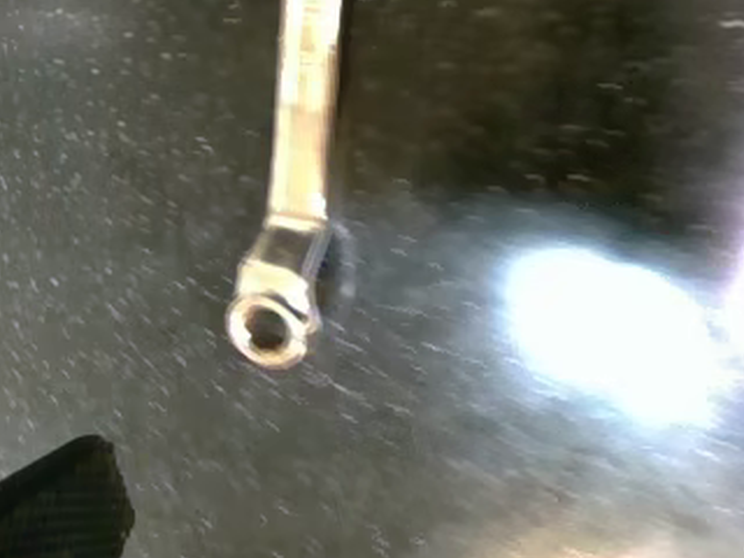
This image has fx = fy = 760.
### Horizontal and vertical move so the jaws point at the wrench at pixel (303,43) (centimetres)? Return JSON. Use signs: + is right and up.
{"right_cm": -4.2, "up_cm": 3.3}

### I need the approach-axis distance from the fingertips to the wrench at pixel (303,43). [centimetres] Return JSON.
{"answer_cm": 8.9}

